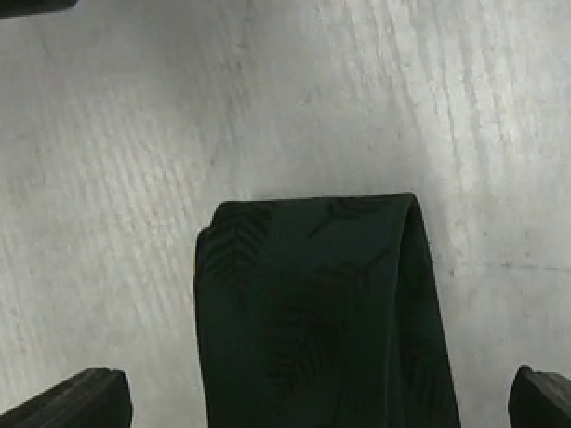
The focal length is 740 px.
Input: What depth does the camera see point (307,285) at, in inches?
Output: 6.5
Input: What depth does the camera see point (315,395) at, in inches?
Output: 6.5
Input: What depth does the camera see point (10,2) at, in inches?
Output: 5.5
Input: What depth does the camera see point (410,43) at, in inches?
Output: 7.6
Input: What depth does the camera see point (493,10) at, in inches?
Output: 7.5
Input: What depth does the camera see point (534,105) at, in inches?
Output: 7.5
